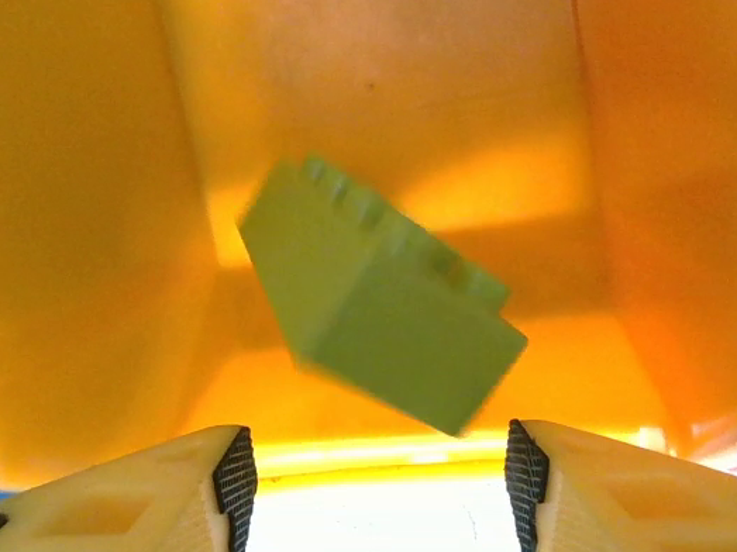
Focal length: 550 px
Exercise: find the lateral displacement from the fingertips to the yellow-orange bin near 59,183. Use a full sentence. The lateral shift required before the jaws line up with the yellow-orange bin near 59,183 is 5.5 centimetres to the left.
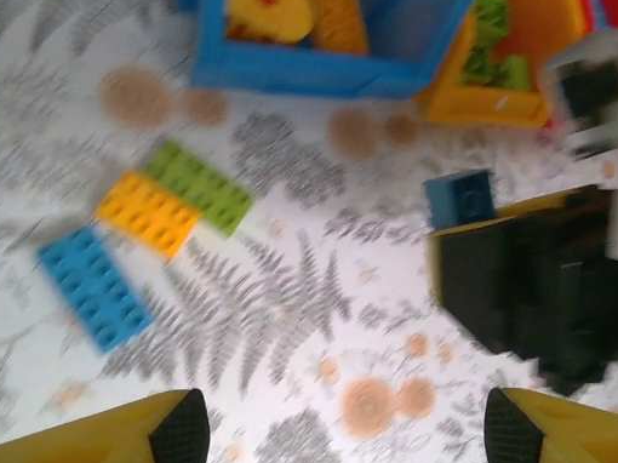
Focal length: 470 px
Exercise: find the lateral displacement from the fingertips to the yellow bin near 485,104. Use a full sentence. The lateral shift required before the jaws line up with the yellow bin near 485,104 is 10.9 centimetres to the right.
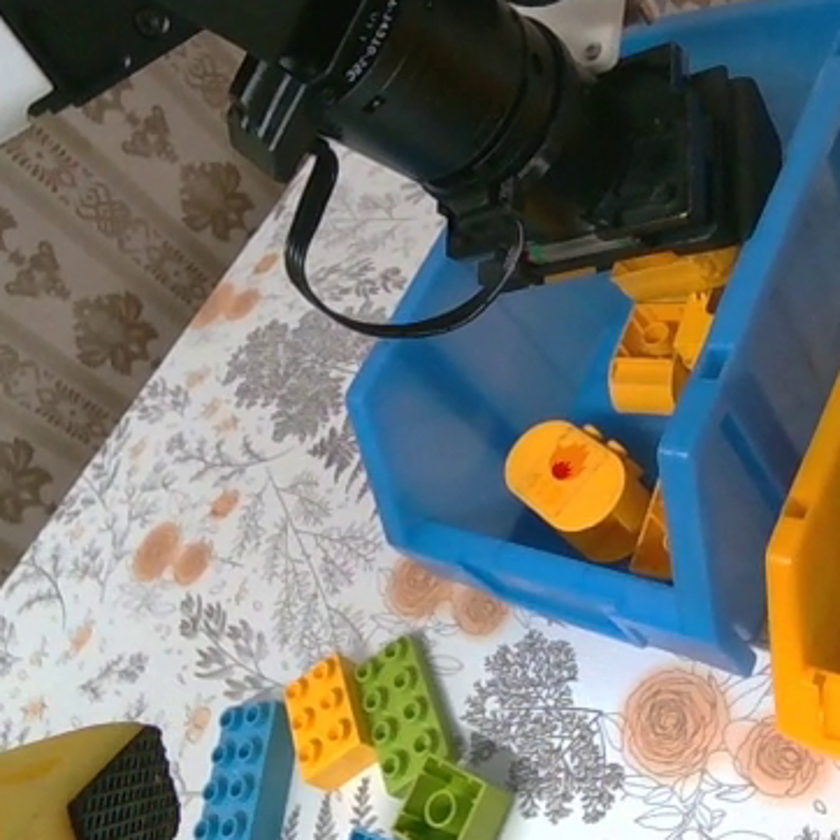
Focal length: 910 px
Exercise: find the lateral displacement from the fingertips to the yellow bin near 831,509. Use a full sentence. The lateral shift required before the jaws line up with the yellow bin near 831,509 is 9.5 centimetres to the right.
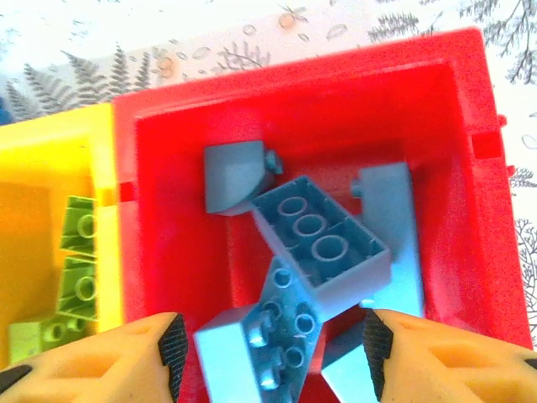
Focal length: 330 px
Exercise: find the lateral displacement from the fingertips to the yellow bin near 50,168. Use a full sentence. The lateral shift required before the jaws line up with the yellow bin near 50,168 is 11.1 centimetres to the left.
